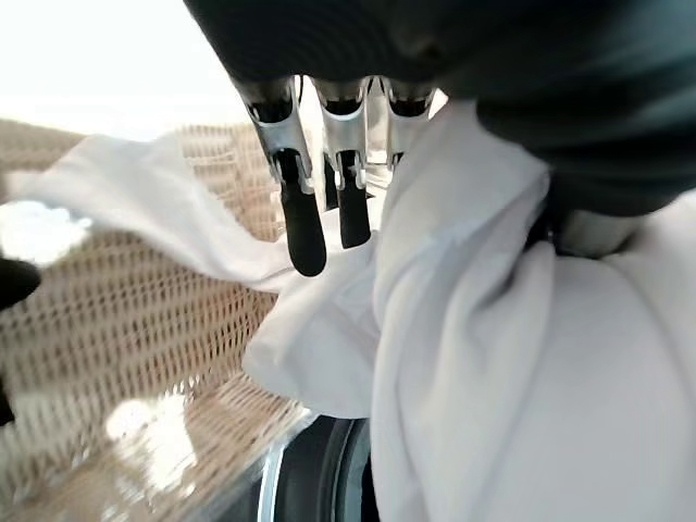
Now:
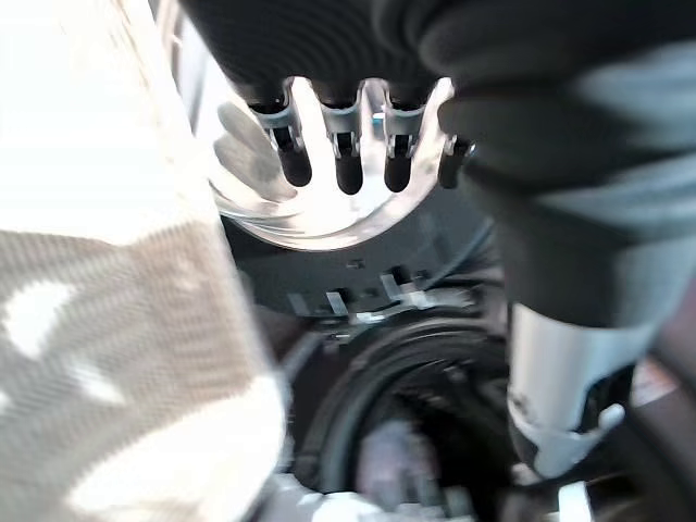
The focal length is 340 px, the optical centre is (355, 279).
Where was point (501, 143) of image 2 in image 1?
on the gripper
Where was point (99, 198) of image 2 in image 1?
[202, 108]
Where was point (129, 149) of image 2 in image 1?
hidden
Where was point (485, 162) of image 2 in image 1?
on the gripper
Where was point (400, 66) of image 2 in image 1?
on the gripper
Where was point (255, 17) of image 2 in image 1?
on the gripper
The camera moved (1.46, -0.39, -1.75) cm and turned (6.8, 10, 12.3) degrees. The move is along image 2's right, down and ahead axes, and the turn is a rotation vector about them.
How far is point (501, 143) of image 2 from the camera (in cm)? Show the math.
Match in image 1: it moves with the camera, so can't triangulate
Depth by eye ≈ 6.1 cm
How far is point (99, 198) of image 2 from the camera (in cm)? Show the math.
Match in image 1: (202, 108)
Lens distortion: small
Corrected for the turn = (202, 108) rotated by (-6.8, -10, -12.3) degrees = (102, 185)
Shift in y = 185 - 198 = -13 px
Pixels from centre = 185 - 279 = -94 px
Depth = (focal length * move down - pixels from centre * move ahead) / shift = (340 * (-0.39) - (-94) * (-1.75)) / (-13) = (-132.6 - 164.5) / (-13) = -297.1 / (-13) = 22.9 cm
